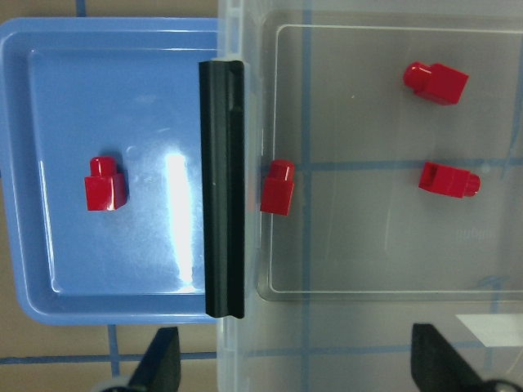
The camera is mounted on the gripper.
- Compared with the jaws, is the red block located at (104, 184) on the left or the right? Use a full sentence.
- Aligning the TCP with the red block located at (104, 184) requires a shift to the left.
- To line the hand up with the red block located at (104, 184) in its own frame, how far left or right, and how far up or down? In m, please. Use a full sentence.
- The alignment correction needed for the red block located at (104, 184) in the end effector's frame is 0.182m to the left and 0.044m up.
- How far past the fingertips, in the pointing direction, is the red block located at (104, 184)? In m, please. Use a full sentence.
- The remaining forward travel before the fingers are even with the red block located at (104, 184) is 0.243m.
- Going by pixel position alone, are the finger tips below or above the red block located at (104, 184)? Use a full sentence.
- In the picture, the finger tips are below the red block located at (104, 184).
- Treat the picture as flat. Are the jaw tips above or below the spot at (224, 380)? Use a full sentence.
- In the picture, the jaw tips are above the spot at (224, 380).
